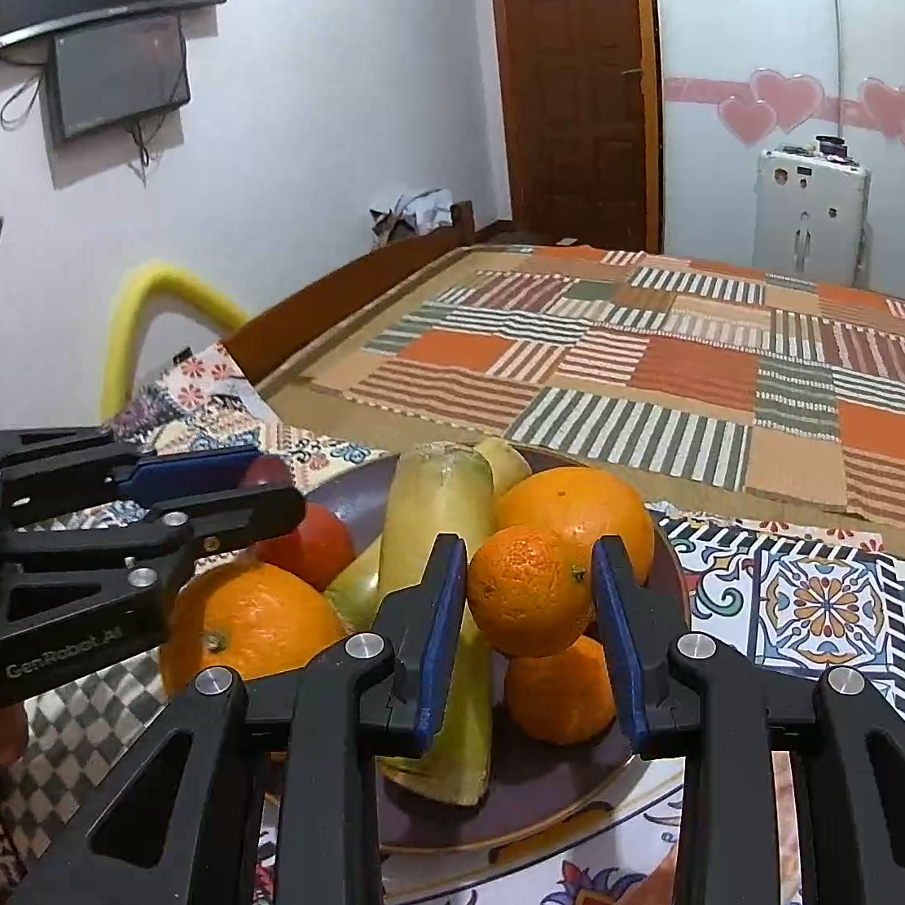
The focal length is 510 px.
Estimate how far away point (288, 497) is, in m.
0.15
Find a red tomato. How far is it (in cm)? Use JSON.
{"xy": [314, 552], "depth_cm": 17.7}
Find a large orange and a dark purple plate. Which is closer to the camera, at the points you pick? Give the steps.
Large orange: pixel (586, 505), depth ≈ 16.8 cm
Dark purple plate: pixel (540, 784), depth ≈ 12.5 cm
Compare the depths: 12.5 < 16.8
Closer to the camera: dark purple plate
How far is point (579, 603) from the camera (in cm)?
11.1
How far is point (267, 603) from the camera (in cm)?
12.6
